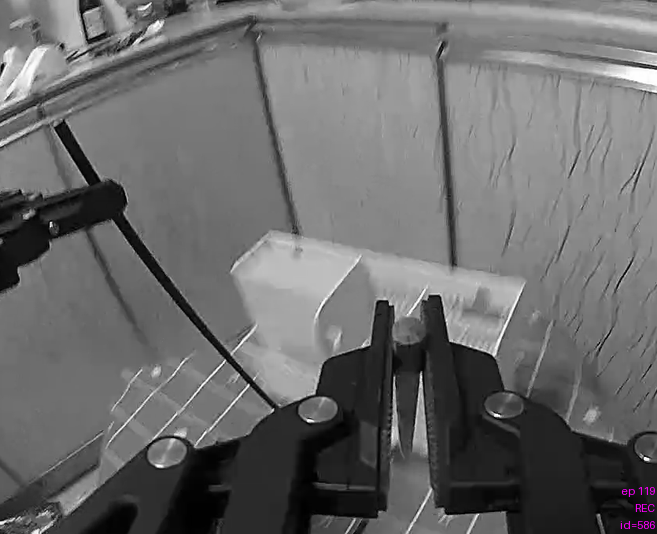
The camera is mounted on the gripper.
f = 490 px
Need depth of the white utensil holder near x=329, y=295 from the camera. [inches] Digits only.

14.8

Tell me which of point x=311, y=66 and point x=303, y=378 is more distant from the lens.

point x=311, y=66

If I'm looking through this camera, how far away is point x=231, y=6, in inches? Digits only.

40.9

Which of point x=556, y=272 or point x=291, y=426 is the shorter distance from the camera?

point x=291, y=426

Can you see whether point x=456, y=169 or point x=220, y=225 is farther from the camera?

point x=220, y=225

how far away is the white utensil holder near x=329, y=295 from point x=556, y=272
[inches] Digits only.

16.7

